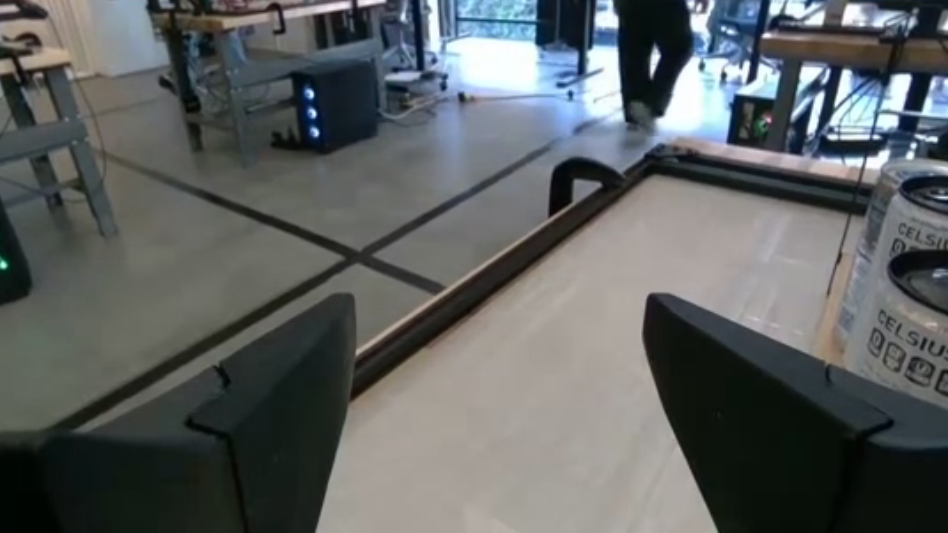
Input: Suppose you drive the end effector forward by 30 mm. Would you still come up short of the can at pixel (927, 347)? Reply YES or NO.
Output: YES
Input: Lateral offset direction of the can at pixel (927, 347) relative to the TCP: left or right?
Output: It's right for the can at pixel (927, 347).
